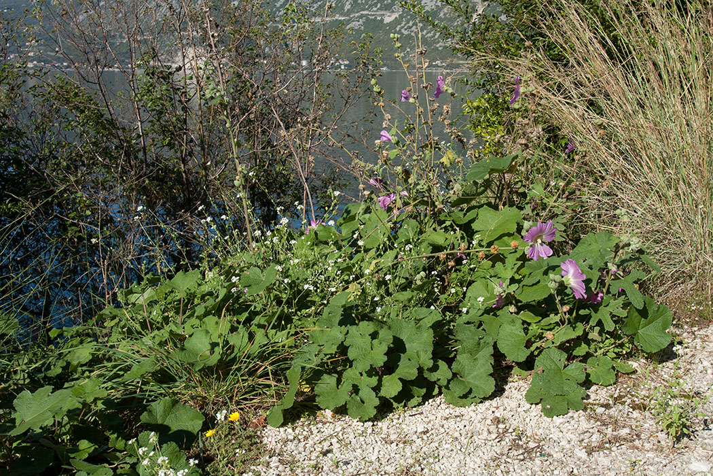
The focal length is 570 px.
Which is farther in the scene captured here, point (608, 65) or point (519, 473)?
point (608, 65)

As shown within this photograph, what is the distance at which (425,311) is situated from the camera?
224 cm

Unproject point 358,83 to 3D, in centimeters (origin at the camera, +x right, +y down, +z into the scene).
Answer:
(3, -163, 603)

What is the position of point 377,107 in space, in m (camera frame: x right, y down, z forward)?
(0.32, -1.95, 8.54)

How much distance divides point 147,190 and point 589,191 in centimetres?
394

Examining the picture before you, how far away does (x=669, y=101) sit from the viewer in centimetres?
302

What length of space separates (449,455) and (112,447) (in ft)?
3.65

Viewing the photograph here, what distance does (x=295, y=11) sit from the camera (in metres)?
5.45

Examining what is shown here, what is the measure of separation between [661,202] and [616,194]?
0.23 m

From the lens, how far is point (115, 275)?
4.45 meters

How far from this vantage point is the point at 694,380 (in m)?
2.17

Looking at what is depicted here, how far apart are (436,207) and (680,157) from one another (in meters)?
1.27

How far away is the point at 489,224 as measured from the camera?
2.57 m

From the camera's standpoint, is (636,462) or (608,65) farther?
(608,65)

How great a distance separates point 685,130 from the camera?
2902mm

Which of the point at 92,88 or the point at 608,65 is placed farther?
the point at 92,88

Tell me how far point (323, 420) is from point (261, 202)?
4065mm

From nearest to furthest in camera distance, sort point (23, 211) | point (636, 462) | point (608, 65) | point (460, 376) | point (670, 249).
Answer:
1. point (636, 462)
2. point (460, 376)
3. point (670, 249)
4. point (608, 65)
5. point (23, 211)

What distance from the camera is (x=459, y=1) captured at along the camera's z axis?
482cm

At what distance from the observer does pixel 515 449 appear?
74.7 inches

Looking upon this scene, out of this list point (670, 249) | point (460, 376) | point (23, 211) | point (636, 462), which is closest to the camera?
point (636, 462)

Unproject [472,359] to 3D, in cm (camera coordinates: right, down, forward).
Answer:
(44, 46, 214)

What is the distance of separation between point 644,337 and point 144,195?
4.48 m
